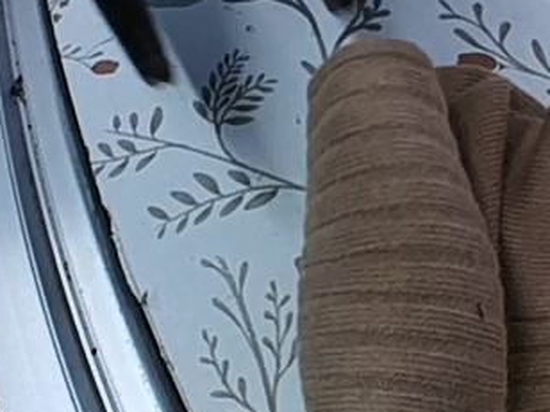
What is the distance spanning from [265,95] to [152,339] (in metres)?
0.07

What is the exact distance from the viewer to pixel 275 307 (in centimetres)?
12.8

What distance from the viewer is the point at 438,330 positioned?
83mm

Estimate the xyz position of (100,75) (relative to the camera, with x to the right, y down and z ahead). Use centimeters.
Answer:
(-5.1, -3.6, 16.8)

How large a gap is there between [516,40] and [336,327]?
0.10 metres

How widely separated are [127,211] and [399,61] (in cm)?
7.5

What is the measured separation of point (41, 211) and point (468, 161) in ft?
0.34

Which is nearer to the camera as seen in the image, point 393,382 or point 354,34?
point 393,382

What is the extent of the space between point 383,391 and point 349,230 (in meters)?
0.03

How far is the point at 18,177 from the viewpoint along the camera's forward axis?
0.16m

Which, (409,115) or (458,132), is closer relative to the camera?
(409,115)

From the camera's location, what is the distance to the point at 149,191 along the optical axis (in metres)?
0.15

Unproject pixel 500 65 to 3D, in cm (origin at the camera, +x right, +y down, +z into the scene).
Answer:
(5.8, -3.6, 14.7)

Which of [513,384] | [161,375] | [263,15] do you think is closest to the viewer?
[513,384]

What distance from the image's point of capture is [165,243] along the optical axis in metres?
0.14

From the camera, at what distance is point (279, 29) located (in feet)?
0.54

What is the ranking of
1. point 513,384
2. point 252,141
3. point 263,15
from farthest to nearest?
point 263,15 > point 252,141 > point 513,384

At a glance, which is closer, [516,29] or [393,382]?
[393,382]

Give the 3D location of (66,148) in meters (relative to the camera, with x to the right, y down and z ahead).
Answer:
(-0.056, -0.014, 0.158)

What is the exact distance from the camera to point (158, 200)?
0.476ft

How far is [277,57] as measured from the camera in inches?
6.31

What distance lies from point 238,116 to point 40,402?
8.4 centimetres

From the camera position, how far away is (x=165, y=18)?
175 millimetres
